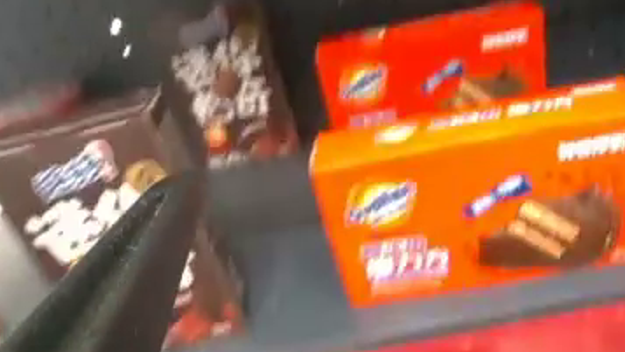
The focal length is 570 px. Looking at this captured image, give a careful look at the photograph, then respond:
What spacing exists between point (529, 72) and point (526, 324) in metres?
0.212

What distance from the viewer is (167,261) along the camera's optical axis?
0.346 ft

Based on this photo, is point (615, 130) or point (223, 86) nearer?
point (615, 130)

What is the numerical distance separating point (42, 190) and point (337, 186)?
13.8 cm

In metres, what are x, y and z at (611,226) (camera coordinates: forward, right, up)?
(0.299, 0.165, -0.028)

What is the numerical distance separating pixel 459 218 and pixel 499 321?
63 mm

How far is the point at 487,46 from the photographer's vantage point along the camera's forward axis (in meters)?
0.422

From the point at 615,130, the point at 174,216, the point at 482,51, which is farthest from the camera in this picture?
the point at 482,51

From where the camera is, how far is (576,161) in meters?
0.279

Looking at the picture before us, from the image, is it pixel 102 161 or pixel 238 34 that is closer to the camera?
pixel 102 161

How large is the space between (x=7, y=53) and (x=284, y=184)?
25.6 cm

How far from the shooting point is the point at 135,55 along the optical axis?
51.7cm

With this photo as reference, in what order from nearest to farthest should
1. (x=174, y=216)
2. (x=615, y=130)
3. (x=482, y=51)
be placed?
1. (x=174, y=216)
2. (x=615, y=130)
3. (x=482, y=51)

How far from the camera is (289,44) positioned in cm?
51.5

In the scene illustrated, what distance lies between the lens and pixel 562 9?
50.2 cm

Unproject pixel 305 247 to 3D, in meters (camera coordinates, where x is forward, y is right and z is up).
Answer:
(0.395, -0.003, -0.050)

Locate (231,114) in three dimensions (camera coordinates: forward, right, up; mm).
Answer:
(492, -63, 49)

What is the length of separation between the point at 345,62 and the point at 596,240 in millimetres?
220

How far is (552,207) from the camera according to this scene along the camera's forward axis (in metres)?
0.293

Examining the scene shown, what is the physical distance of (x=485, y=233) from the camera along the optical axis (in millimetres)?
304

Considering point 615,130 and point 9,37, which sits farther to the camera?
point 9,37

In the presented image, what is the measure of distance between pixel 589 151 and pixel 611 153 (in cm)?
1.2

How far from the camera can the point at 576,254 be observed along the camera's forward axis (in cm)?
31.0
